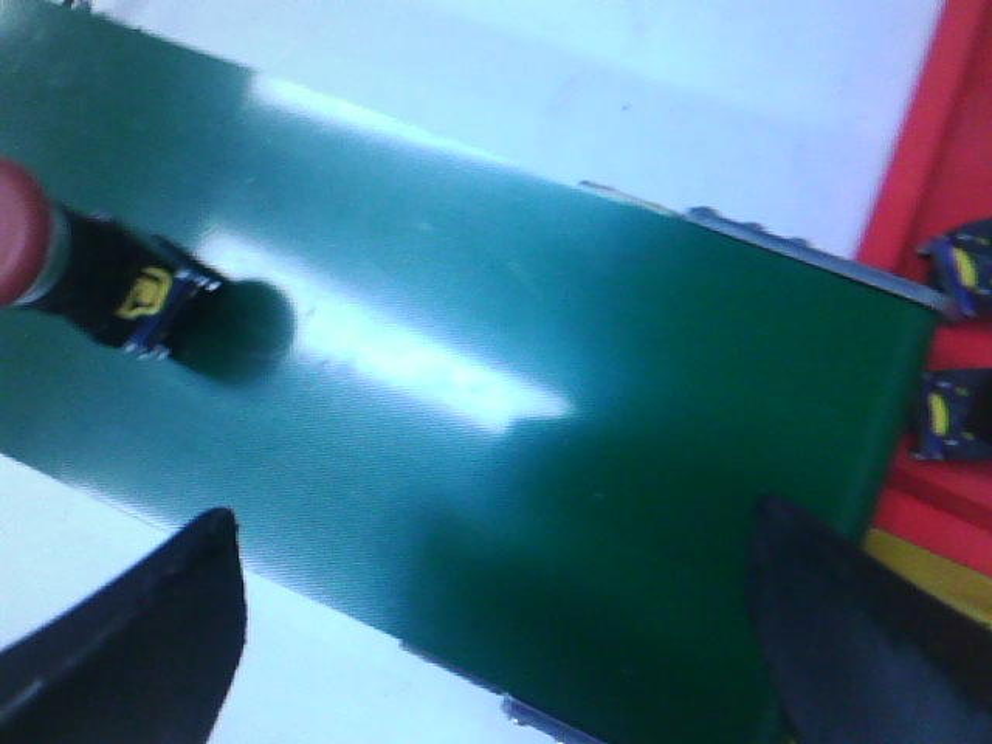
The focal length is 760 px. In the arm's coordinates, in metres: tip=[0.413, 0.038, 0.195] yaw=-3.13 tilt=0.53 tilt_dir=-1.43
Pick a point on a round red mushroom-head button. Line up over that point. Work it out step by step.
Round red mushroom-head button: pixel (25, 213)
Where the gripper would land: (536, 525)
Error right in the picture: about -0.110 m
Error up in the picture: about 0.075 m
Picture right, in the arm's axes = (cos(yaw), sin(yaw)) = (cos(-3.13), sin(-3.13)) = (-1.000, -0.012)
Picture up, in the arm's axes = (-sin(yaw), cos(yaw)) = (0.012, -1.000)
Move = error right * picture right + error up * picture up = -0.110 * (-1.000, -0.012) + 0.075 * (0.012, -1.000) = (0.111, -0.074) m
Target = tip + move = (0.413, 0.038) + (0.111, -0.074) = (0.524, -0.036) m
Distance to move = sqrt(0.111^2 + (-0.074)^2) = 0.133 m
Already lined up (within 0.02 m)? 0.133 >= 0.02, so no
